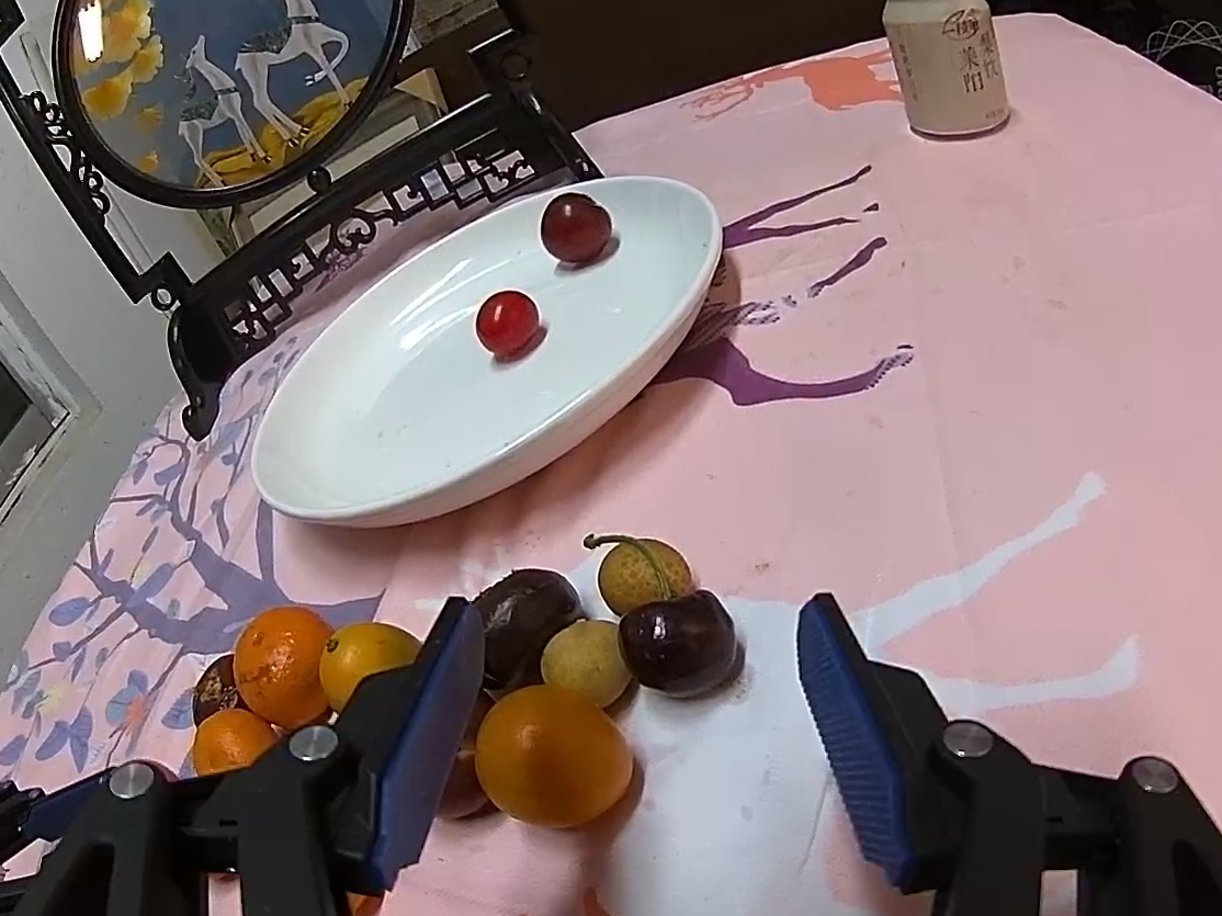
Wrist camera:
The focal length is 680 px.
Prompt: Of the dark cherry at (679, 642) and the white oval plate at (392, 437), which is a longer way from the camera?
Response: The white oval plate

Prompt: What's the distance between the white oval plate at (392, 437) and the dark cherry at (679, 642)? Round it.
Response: 21 cm

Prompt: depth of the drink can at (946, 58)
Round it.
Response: 30 cm

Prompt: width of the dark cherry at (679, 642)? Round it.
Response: 3 cm

